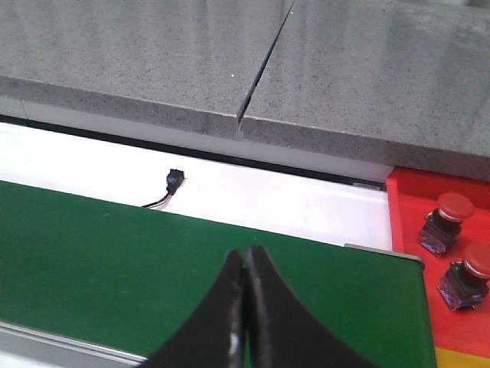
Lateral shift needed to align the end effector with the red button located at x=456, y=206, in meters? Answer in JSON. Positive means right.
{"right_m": 0.232}

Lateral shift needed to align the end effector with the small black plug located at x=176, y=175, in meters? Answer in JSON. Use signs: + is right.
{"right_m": -0.100}

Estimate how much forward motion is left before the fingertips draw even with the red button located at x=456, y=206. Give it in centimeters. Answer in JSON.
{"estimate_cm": 28.7}

